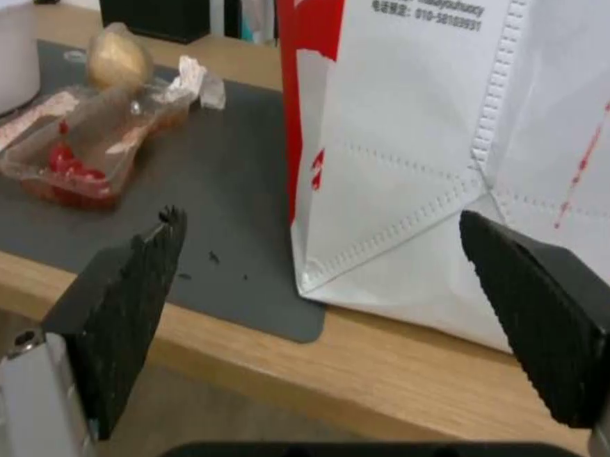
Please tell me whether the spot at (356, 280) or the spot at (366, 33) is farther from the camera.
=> the spot at (356, 280)
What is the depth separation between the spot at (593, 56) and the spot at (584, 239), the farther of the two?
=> 2.9 centimetres
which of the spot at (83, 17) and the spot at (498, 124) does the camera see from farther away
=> the spot at (83, 17)
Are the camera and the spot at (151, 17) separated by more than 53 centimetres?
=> yep
